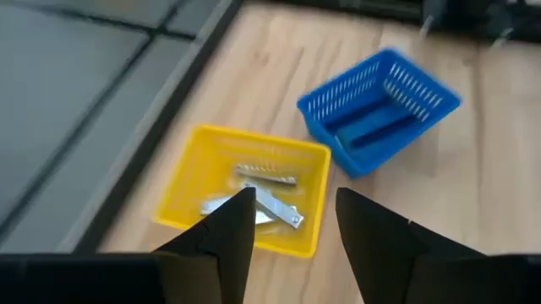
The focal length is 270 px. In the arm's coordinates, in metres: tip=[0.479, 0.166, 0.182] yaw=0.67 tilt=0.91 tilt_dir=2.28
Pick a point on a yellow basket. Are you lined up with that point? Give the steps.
Yellow basket: pixel (184, 194)
Where the gripper would land, going straight down: (293, 274)
Gap right in the image ≈ -0.107 m
Gap up in the image ≈ 0.071 m
Image right, in the arm's axes = (cos(yaw), sin(yaw)) = (cos(0.67), sin(0.67)) = (0.784, 0.621)
Image up, in the arm's axes = (-sin(yaw), cos(yaw)) = (-0.621, 0.784)
Move = gap right · image right + gap up · image up = -0.107 · (0.784, 0.621) + 0.071 · (-0.621, 0.784) = (-0.128, -0.011) m
Target = tip + move = (0.479, 0.166) + (-0.128, -0.011) = (0.351, 0.155) m
Distance to move = √((-0.128)² + (-0.011)²) = 0.128 m
Lined up (within 0.02 m)? 0.128 ≥ 0.02, so no
